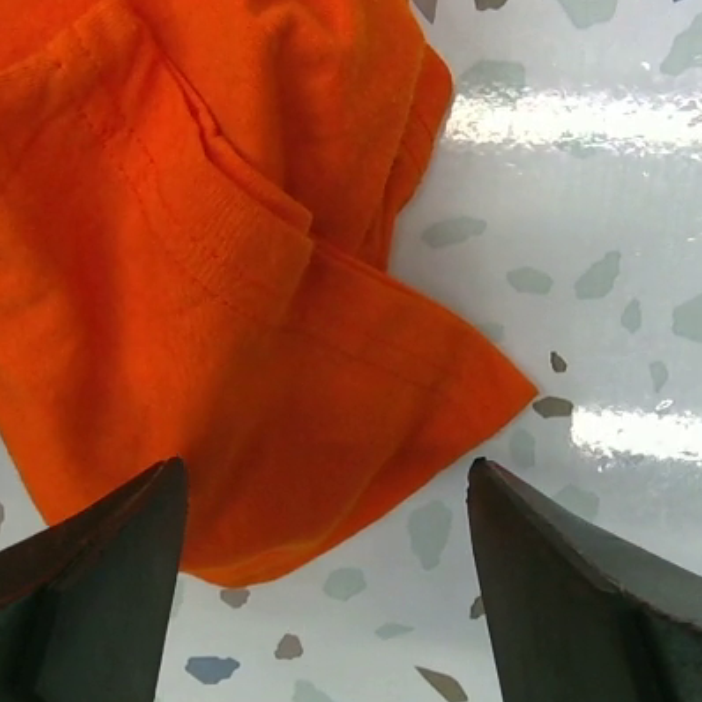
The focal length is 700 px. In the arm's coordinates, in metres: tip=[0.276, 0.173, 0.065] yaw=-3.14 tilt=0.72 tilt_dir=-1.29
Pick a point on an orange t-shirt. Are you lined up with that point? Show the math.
Orange t-shirt: pixel (194, 314)
Going straight down, the gripper lands at: (355, 440)
Gap right in the image ≈ -0.026 m
Gap up in the image ≈ 0.035 m
Image right, in the arm's axes = (cos(yaw), sin(yaw)) = (cos(-3.14), sin(-3.14)) = (-1.000, -0.002)
Image up, in the arm's axes = (-sin(yaw), cos(yaw)) = (0.002, -1.000)
Move = gap right · image right + gap up · image up = -0.026 · (-1.000, -0.002) + 0.035 · (0.002, -1.000) = (0.026, -0.035) m
New position = tip + move = (0.276, 0.173) + (0.026, -0.035) = (0.302, 0.138) m
Length of the move = √(0.026² + (-0.035)²) = 0.044 m
Lined up (within 0.02 m)? 0.044 ≥ 0.02, so no
